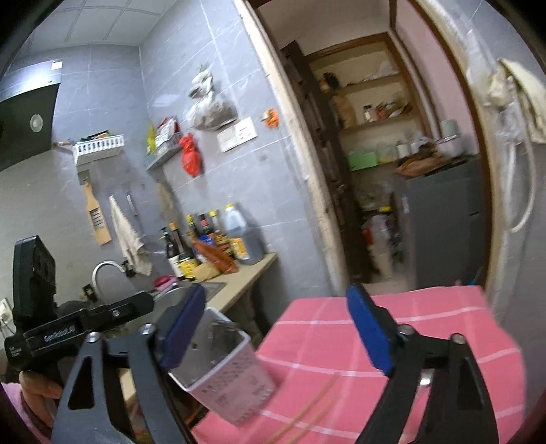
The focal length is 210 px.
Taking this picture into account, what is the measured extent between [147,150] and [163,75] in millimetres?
445

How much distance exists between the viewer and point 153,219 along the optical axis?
945 mm

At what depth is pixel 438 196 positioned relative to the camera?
2.554ft

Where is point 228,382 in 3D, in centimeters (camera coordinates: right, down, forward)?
(-5.9, 19.7, 21.8)

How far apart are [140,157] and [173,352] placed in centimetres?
114.4

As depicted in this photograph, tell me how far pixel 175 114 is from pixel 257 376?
1098mm

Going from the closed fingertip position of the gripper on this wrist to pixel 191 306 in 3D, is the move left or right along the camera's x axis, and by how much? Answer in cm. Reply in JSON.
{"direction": "left", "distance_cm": 4.3}

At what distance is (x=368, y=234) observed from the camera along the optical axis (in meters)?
1.50

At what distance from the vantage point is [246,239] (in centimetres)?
80.8

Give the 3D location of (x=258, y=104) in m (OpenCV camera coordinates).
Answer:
(-0.057, -0.460, 0.668)

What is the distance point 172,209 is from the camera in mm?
1013

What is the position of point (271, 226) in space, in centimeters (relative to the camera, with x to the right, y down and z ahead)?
(-1.0, -1.7, 83.8)

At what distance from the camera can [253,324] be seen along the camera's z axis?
940mm

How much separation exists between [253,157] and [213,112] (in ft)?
0.78

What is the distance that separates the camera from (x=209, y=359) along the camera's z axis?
0.28 meters

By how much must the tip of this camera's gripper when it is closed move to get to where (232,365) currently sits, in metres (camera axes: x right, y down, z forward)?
(-0.054, 0.136, 0.096)

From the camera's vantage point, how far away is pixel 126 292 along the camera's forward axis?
75.3 cm

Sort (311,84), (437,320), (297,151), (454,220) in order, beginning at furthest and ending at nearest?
(311,84)
(454,220)
(297,151)
(437,320)

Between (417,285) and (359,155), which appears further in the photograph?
(359,155)

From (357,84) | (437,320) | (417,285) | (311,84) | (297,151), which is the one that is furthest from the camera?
(357,84)

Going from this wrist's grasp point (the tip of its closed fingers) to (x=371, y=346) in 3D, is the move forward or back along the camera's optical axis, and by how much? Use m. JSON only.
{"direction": "back", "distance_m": 0.054}

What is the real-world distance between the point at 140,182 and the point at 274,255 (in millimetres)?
767

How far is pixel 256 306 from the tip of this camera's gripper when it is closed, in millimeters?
1012

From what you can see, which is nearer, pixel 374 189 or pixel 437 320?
pixel 437 320

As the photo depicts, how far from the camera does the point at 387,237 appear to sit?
57.77 inches

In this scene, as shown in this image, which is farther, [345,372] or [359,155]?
[359,155]

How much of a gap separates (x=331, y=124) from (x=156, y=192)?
4.094 feet
